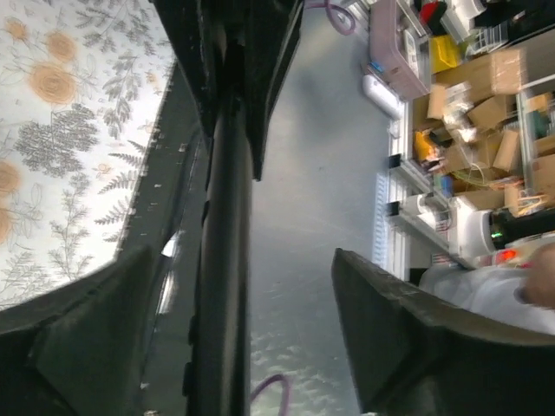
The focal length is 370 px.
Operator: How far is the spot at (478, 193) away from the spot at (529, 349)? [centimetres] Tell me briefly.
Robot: It comes to 335.9 centimeters.
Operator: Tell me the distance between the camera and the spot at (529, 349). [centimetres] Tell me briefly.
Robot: Estimated at 4.9 centimeters.
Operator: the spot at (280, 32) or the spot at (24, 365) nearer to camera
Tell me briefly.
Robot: Looks like the spot at (24, 365).
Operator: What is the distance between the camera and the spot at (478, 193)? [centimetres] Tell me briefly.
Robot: The depth is 303.2 centimeters.
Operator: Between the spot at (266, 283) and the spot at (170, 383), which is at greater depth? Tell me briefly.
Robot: That would be the spot at (266, 283).
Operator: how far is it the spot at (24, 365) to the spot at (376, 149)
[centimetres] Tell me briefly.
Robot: approx 77.6 centimeters
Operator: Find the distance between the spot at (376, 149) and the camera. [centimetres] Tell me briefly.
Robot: I'd estimate 78.2 centimeters.
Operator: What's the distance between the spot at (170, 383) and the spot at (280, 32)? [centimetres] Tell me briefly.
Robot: ~36.3 centimeters
